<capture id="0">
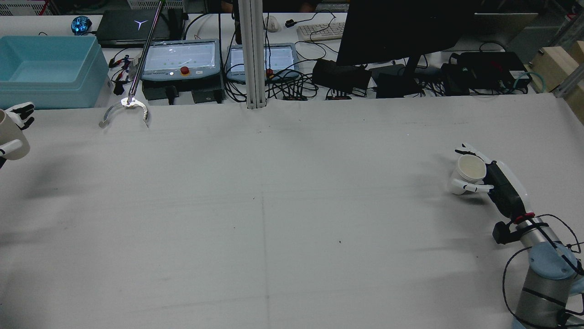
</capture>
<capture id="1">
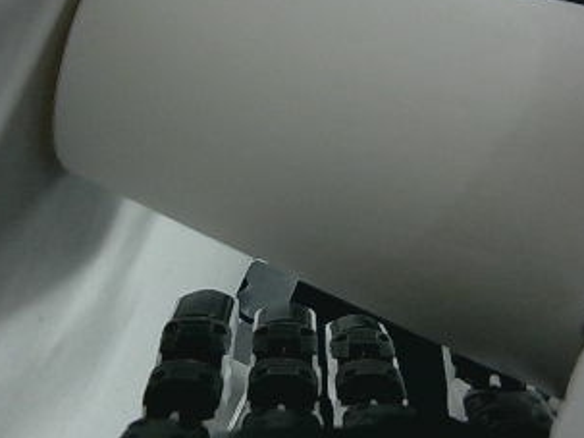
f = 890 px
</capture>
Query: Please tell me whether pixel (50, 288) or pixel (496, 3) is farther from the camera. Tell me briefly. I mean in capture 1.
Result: Pixel (50, 288), by depth.
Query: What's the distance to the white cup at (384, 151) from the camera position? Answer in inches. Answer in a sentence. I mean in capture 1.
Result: I'd say 5.4 inches.
